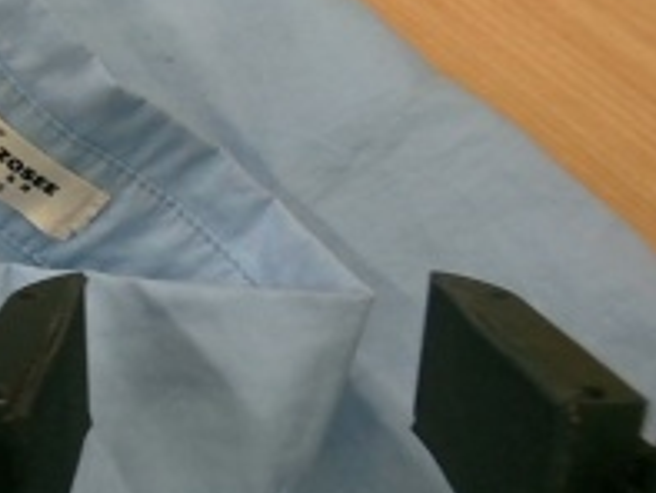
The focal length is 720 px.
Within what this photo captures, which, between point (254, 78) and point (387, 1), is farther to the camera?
point (387, 1)

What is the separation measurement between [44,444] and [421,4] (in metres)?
0.15

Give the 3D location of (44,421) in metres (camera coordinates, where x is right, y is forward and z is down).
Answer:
(-0.028, 0.068, 0.018)

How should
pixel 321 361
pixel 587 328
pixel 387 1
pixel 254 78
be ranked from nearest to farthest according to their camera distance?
pixel 321 361, pixel 587 328, pixel 254 78, pixel 387 1

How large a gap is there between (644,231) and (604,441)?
10.1cm

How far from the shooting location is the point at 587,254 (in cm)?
14.0

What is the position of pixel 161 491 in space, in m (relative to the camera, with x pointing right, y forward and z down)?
(-0.023, 0.095, 0.034)

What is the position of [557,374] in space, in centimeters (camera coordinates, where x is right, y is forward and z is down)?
(2.2, 7.7, 1.3)

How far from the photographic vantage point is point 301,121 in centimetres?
15.3

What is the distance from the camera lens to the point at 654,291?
0.14 metres

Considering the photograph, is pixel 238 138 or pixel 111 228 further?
pixel 238 138

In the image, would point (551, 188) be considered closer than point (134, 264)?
No

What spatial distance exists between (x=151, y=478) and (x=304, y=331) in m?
0.03

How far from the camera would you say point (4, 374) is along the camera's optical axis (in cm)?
6.7

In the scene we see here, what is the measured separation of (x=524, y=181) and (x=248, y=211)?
59 mm

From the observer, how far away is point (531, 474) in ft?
0.25

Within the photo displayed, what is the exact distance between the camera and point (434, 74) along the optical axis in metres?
0.16

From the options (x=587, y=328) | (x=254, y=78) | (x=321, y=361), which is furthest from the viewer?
(x=254, y=78)

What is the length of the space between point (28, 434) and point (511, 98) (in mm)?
143

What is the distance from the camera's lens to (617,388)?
7.5 cm

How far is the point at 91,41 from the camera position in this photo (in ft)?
0.54

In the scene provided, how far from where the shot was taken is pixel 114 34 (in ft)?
0.54

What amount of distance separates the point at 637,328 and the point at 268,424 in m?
0.07
